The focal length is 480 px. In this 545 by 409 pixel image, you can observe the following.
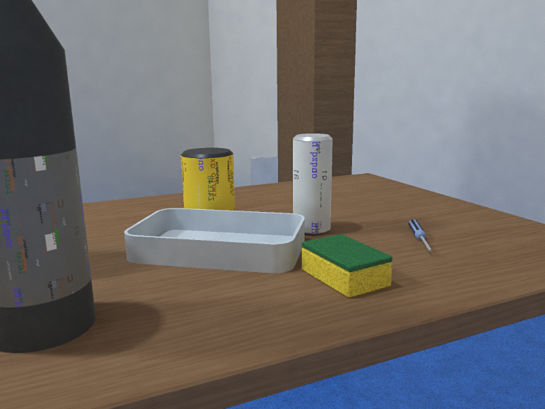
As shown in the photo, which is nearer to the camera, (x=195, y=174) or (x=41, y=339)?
(x=41, y=339)

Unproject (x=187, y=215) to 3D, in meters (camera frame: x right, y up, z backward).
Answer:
(-0.119, -0.015, -0.671)

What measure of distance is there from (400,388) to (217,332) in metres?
1.633

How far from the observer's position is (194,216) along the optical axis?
2.196 feet

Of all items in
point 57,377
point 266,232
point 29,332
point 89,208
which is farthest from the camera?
point 89,208

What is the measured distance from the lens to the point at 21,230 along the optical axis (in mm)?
359

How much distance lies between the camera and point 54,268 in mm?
377

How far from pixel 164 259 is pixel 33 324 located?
0.191m

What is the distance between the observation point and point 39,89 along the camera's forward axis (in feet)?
1.142

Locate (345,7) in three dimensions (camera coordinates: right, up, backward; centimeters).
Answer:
(25.3, 68.6, -167.3)

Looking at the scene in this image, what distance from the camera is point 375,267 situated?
476 millimetres

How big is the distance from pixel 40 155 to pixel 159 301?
0.183m

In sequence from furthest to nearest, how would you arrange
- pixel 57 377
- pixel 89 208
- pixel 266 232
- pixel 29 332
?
1. pixel 89 208
2. pixel 266 232
3. pixel 29 332
4. pixel 57 377

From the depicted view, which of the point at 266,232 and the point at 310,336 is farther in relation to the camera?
the point at 266,232

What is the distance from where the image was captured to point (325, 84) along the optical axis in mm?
1710

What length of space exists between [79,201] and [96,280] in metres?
0.150

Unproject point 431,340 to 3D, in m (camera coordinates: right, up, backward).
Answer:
(0.143, -0.122, -0.432)

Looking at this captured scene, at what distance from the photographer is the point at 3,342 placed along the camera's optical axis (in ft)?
1.247

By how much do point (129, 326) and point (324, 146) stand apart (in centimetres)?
33.6

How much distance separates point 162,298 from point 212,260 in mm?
87

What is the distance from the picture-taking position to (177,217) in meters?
0.675

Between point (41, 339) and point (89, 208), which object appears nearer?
point (41, 339)

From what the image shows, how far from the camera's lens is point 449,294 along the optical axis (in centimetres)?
47.4
